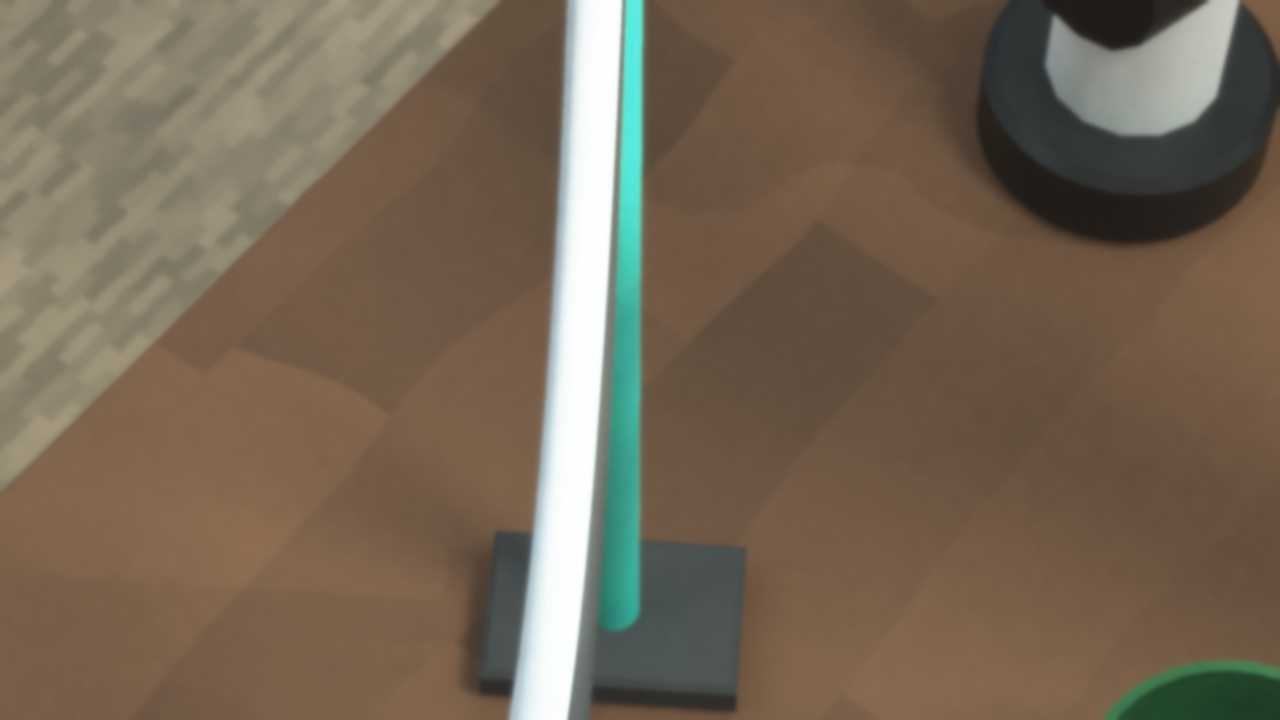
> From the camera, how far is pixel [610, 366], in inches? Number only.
31.0
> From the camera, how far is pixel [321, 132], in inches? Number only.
78.8
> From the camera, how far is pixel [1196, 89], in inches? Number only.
43.1
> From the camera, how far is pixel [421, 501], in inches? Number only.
42.3
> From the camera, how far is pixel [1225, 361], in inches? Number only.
43.4
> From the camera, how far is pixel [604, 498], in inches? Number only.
31.3
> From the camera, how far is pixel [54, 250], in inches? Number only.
77.0
